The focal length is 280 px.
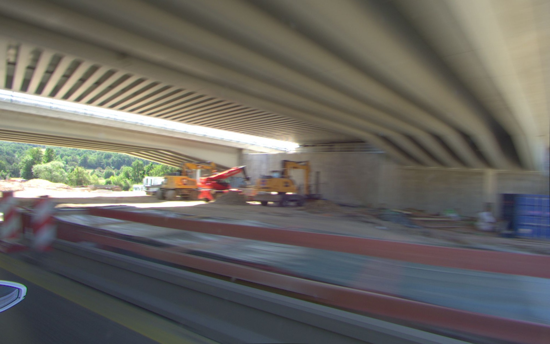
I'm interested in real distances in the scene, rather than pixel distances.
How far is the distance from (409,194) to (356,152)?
6.63 meters

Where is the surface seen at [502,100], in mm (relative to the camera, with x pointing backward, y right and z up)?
(-9846, 7943, 2587)

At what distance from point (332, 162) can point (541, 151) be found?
17.3 meters

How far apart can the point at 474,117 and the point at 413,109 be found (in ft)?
16.1

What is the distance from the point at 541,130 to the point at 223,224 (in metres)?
24.3

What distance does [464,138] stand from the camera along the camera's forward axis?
20577mm

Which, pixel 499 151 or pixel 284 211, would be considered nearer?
pixel 284 211

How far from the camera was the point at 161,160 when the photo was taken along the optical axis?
4116 centimetres

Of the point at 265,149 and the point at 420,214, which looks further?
the point at 265,149

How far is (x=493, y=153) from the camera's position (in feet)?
64.5

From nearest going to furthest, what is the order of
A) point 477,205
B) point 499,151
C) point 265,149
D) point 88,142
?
point 499,151, point 477,205, point 88,142, point 265,149

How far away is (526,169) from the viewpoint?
2261cm

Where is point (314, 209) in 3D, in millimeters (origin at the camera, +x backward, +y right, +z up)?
(-19838, 2779, -2169)

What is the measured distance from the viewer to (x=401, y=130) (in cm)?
1697

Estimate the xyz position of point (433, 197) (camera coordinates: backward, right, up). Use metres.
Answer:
(-25.96, 14.62, -1.78)

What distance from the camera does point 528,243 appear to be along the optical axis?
15.9 metres

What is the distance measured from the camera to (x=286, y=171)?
2607 centimetres

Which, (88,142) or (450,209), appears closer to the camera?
(450,209)

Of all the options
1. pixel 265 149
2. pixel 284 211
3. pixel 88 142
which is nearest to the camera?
pixel 284 211

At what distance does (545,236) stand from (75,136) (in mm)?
35935

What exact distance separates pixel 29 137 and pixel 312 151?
30123 millimetres

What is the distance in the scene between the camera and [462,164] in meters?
24.9

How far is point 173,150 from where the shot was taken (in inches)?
1280
